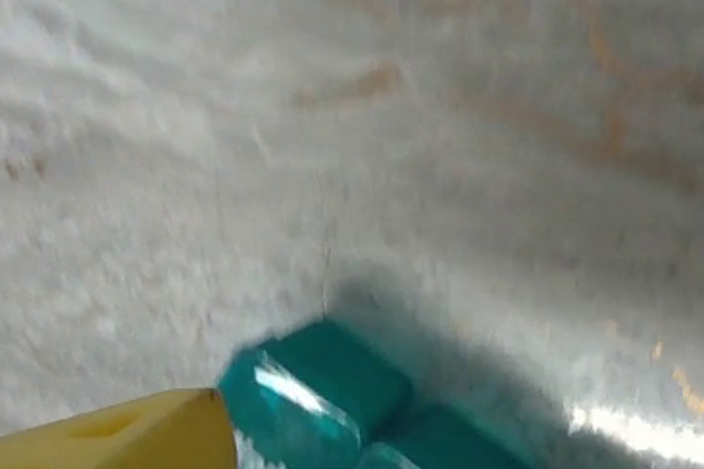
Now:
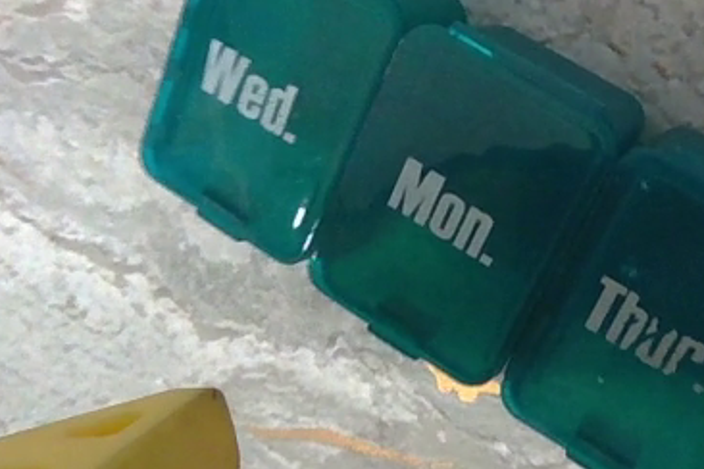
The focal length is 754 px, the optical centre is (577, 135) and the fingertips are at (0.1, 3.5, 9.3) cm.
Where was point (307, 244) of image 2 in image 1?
out of view
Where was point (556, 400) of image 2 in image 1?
out of view
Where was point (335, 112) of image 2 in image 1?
out of view
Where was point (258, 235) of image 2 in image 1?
out of view
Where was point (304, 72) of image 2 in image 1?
[293, 456]
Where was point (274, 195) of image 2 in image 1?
out of view
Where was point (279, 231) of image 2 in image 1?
out of view
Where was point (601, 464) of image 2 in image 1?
out of view
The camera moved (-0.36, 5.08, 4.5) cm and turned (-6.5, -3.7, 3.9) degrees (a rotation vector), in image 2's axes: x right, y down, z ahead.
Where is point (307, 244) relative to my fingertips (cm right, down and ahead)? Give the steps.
Same point in image 1: out of view, so can't triangulate
Depth ~ 9.7 cm
Right of the camera = (x - centre x) * depth / focal length = (307 - 577) * 9.7 / 754 = -3.5 cm
Down from the camera = (y - centre y) * depth / focal length = (244 - 135) * 9.7 / 754 = 1.4 cm
From the fingertips = (right, down, depth) - fingertips = (-3.5, 1.4, 9.7) - (0.1, 3.5, 9.3) = (-3.6, -2.1, 0.4) cm
Would the fingertips close on that exact spot? no
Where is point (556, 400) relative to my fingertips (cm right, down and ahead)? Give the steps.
Same point in image 1: out of view, so can't triangulate
Depth ~ 9.1 cm
Right of the camera = (x - centre x) * depth / focal length = (556 - 577) * 9.1 / 754 = -0.3 cm
Down from the camera = (y - centre y) * depth / focal length = (400 - 135) * 9.1 / 754 = 3.2 cm
From the fingertips = (right, down, depth) - fingertips = (-0.3, 3.2, 9.1) - (0.1, 3.5, 9.3) = (-0.4, -0.3, -0.2) cm
Would the fingertips close on that exact spot? yes
